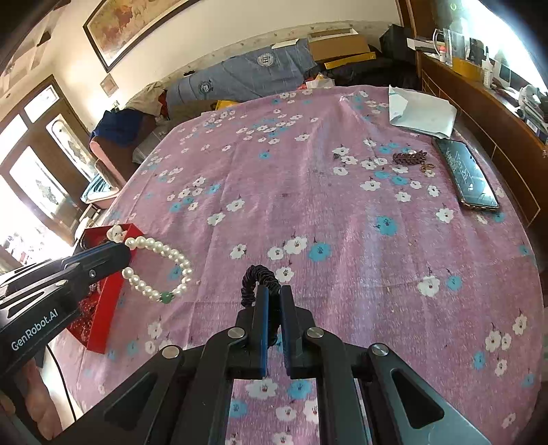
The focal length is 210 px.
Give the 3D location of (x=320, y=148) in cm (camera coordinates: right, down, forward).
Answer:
(8.2, -14.4, 31.8)

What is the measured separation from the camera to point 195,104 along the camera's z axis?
57.45 inches

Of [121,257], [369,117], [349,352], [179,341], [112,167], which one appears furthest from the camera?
[112,167]

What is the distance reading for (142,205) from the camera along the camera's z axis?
0.398 metres

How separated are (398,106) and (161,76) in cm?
234.8

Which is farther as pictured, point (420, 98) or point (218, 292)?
point (420, 98)

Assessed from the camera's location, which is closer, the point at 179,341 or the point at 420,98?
the point at 179,341

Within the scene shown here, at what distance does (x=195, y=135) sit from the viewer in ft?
1.732

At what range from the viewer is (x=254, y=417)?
13.9 centimetres

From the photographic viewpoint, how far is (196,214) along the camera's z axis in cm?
31.7

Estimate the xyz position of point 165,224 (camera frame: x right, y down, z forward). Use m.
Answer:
(-0.181, -0.020, 0.329)

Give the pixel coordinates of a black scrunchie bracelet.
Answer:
(255, 278)

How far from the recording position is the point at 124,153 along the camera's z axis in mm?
1424

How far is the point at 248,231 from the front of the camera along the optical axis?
26.5cm

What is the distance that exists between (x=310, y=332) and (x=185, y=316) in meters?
0.191

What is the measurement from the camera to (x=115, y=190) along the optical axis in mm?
1660

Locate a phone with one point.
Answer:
[467,174]

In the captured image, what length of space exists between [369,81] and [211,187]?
1.058 meters

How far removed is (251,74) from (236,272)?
1567 mm
